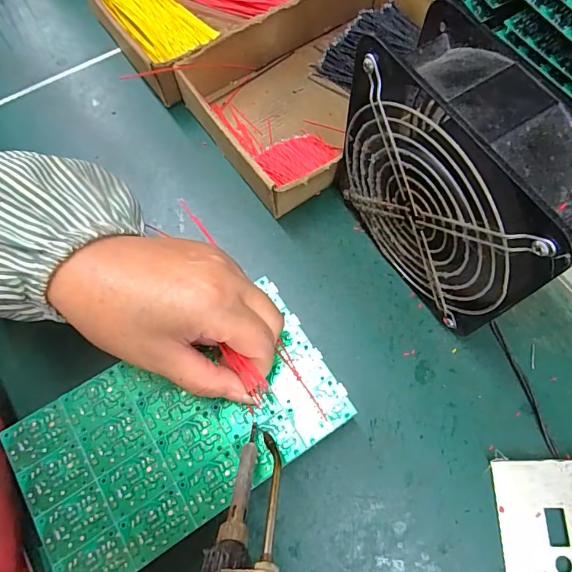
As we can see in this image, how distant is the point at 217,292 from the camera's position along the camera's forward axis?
203 millimetres

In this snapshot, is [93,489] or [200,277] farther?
[93,489]

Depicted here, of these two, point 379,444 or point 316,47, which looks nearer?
point 379,444

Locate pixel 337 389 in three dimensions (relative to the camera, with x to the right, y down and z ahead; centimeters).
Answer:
(3.1, 6.2, 25.2)

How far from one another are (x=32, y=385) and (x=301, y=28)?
37.0cm

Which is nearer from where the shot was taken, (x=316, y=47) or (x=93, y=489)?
(x=93, y=489)

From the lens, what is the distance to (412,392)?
0.290 m

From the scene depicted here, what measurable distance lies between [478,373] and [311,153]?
0.700 ft

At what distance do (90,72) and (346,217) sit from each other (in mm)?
284

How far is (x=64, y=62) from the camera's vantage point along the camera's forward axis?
0.419m

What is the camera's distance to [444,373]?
0.963ft

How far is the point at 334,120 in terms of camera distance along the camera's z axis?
0.370 meters

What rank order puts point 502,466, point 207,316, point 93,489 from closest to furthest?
point 207,316 → point 93,489 → point 502,466

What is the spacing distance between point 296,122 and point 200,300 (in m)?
0.230

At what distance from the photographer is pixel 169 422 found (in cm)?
25.1

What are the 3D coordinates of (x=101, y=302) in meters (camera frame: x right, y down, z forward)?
(-0.085, 0.007, 0.202)

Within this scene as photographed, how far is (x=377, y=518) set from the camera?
266mm

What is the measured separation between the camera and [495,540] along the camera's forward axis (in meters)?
0.258

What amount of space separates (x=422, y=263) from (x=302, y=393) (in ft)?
0.379

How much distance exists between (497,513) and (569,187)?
20.3 centimetres

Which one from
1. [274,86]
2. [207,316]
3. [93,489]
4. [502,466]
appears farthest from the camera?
[274,86]

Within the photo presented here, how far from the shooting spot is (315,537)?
0.264 meters

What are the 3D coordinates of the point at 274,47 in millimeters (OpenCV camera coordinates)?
(-10, -218, 382)
